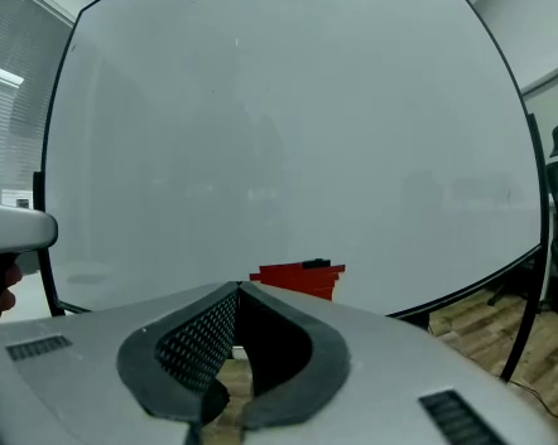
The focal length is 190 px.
**Question:** Depth estimate for the red eraser @ <302, 277>, please. Measure in centimeters. Answer in a sentence.
**Answer:** It's about 23.5cm away.

**Question:** Checking: how far is the spot at pixel <375, 119> from my camera right now in centimeters? Tell me briefly.
**Answer:** Close to 21.8cm.

**Question:** What's the depth to the spot at pixel <321, 276> in centimeters? Tell me briefly.
**Answer:** 23.5cm from the camera.

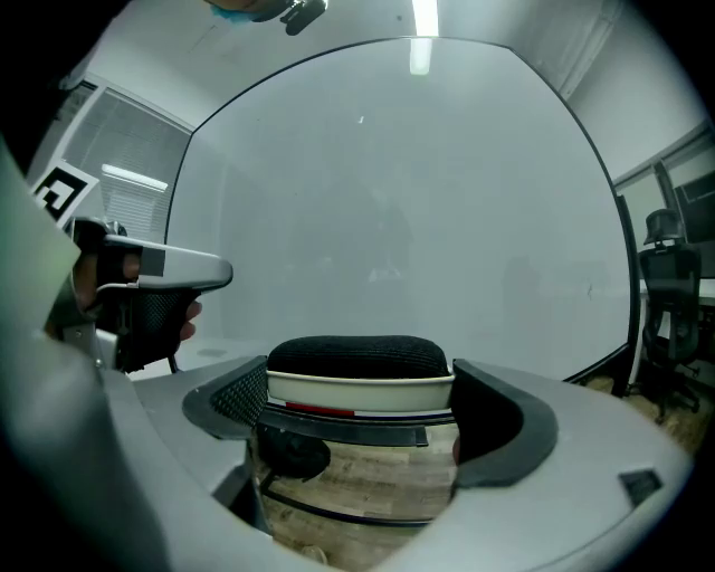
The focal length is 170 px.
**Question:** Depth estimate for the spot at pixel <507, 298>, please. Measure in centimeters. Answer in a sentence.
**Answer:** It's about 15.2cm away.

**Question:** Checking: how far is the eraser @ <360, 359> from my camera right now in centimeters? Tell me briefly.
**Answer:** Close to 8.1cm.

**Question:** What's the depth to the spot at pixel <235, 269> in centimeters? Tell me briefly.
**Answer:** 23.4cm from the camera.

